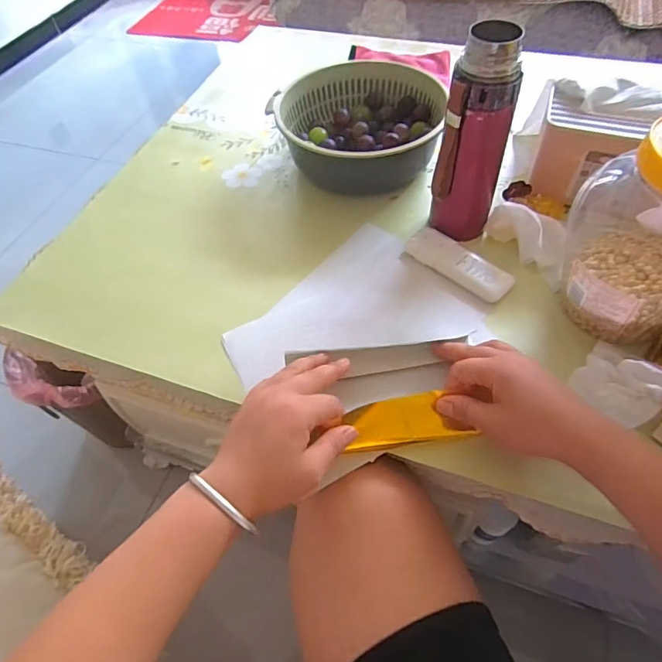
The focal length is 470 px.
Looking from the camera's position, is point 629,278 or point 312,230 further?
point 312,230

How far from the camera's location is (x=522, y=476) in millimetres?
394

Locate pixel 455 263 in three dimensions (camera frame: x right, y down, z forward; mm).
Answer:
(140, -76, 528)

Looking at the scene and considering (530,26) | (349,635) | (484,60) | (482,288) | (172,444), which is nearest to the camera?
(349,635)

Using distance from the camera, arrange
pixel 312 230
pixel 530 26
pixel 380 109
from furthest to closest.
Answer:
pixel 530 26 > pixel 380 109 > pixel 312 230

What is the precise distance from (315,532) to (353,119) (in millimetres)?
543

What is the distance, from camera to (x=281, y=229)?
60.4 centimetres

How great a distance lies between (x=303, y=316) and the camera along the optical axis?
0.51 meters

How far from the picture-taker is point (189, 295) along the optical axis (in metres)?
0.54

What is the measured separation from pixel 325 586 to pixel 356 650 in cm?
5.0

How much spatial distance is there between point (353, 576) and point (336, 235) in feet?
1.27

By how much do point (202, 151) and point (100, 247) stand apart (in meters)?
0.23

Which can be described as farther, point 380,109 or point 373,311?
point 380,109

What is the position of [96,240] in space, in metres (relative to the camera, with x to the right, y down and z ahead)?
(-0.289, -0.112, 0.580)

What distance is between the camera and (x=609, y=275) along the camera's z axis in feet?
1.51

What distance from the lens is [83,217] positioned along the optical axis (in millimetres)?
601

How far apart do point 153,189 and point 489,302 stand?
46.8 cm

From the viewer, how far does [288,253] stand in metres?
0.58

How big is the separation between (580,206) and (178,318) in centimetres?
41.9

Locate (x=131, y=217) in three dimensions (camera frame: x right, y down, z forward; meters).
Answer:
(-0.257, -0.146, 0.607)

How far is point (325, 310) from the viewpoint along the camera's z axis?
51.1 centimetres

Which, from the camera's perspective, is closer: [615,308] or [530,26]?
[615,308]

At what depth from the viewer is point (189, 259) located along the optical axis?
573mm
